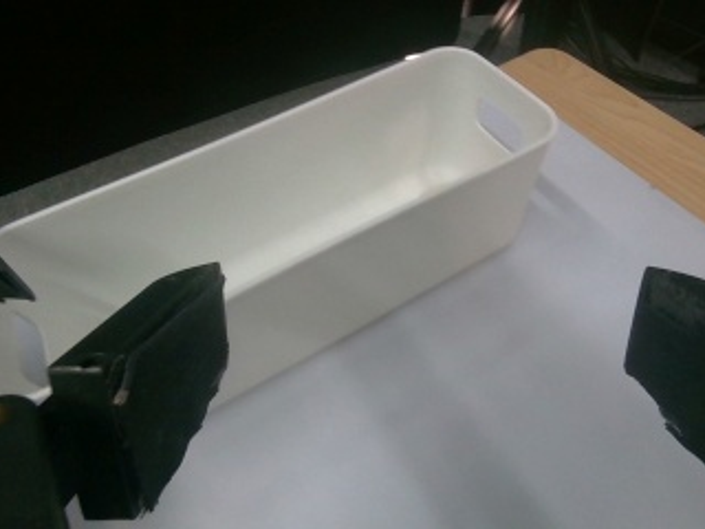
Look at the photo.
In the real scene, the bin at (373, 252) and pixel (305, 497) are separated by 0.126 m, point to point.
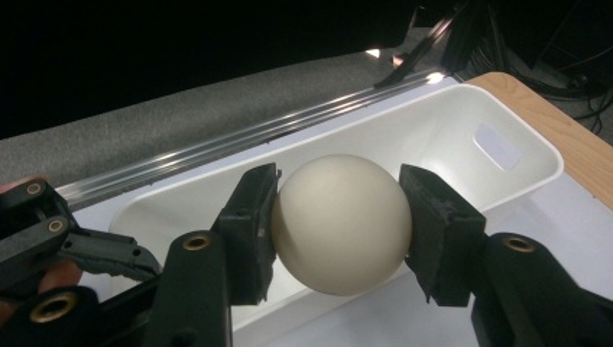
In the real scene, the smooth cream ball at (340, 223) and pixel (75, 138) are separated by 1.479 m, point to point.
